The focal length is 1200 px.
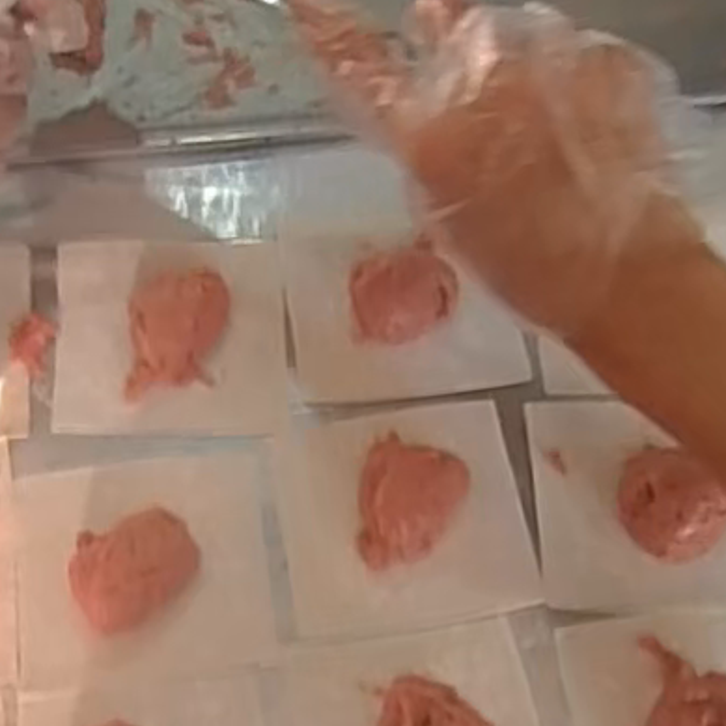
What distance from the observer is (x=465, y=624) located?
1.312 ft

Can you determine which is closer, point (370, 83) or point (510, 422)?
point (370, 83)

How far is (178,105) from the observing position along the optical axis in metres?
0.48

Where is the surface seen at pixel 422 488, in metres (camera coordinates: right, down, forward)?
(0.019, 0.041, 0.397)

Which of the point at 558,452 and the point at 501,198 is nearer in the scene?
the point at 501,198

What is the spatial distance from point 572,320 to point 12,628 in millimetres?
203

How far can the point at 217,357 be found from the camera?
0.43 meters

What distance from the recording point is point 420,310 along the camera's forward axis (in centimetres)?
43.7

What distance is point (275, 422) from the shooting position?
1.392 ft

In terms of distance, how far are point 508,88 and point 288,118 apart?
0.524ft

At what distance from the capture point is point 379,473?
0.40m

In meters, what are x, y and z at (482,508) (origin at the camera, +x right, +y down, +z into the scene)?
(0.040, 0.050, 0.418)

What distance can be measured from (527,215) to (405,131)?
0.138ft

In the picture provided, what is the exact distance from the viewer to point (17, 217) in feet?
1.48

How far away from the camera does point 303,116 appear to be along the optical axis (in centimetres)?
47.6

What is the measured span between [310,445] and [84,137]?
156mm

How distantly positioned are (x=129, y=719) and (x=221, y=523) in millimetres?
70

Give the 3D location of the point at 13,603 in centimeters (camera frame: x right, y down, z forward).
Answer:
(-11.5, 7.9, 38.8)

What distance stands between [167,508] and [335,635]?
0.07 meters

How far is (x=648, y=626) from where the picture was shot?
0.41 m
